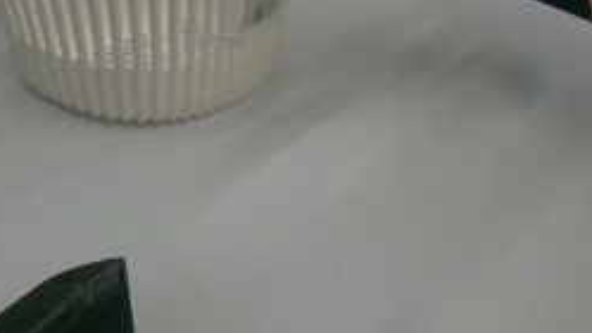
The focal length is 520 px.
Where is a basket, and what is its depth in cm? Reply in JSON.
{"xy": [146, 32], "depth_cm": 22.2}
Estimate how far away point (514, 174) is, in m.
0.30
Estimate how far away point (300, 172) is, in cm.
26.2
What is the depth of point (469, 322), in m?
0.22
